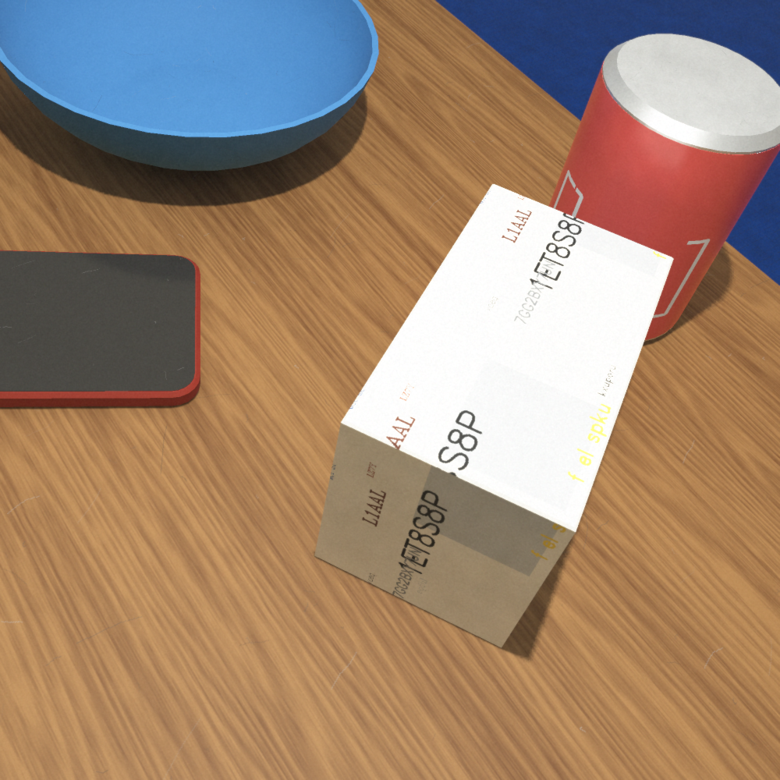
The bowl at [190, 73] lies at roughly 18.4 in from the camera.
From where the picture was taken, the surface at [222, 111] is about 17.8 in away.
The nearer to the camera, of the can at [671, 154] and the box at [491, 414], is the box.
